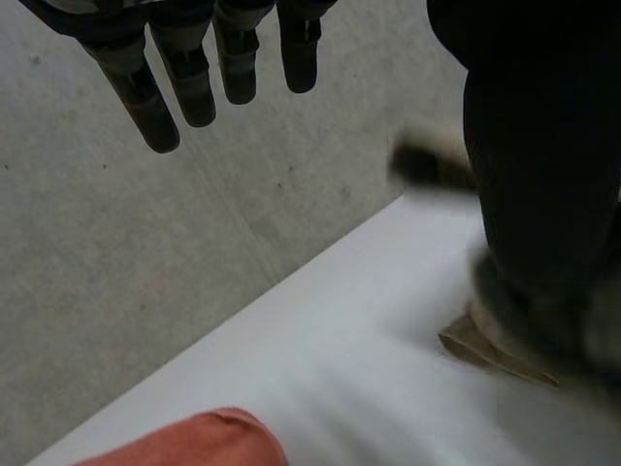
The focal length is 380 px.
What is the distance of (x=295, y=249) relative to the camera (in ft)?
2.359

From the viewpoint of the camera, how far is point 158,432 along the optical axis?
349mm

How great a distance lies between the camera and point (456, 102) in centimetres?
88.1

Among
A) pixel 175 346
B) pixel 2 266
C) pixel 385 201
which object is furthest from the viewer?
pixel 385 201

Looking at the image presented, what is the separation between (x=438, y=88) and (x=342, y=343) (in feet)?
2.272

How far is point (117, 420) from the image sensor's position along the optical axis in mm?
520

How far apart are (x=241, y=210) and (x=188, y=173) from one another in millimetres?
108

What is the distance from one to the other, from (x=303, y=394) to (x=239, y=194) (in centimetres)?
41.0

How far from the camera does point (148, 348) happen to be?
614 millimetres

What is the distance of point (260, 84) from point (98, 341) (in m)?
0.507

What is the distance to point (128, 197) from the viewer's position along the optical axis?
60.0 centimetres

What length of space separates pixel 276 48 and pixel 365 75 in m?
0.194

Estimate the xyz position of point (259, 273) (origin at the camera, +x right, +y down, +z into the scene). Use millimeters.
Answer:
(-94, 67, 691)

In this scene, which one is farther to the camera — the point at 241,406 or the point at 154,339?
the point at 154,339

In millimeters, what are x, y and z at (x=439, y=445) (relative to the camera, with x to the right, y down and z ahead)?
(77, 126, 228)

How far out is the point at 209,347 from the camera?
1.930ft

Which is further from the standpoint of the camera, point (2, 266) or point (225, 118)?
point (225, 118)

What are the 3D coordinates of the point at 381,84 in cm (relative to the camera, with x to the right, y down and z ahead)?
(14.7, -31.7, 79.4)

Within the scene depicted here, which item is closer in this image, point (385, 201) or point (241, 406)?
point (241, 406)

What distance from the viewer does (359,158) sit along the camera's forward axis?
2.541ft

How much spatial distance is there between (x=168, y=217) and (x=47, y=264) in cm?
18.4

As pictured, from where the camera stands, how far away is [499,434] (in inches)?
8.39

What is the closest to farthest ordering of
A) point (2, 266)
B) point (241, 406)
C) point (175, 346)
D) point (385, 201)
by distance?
point (241, 406), point (2, 266), point (175, 346), point (385, 201)
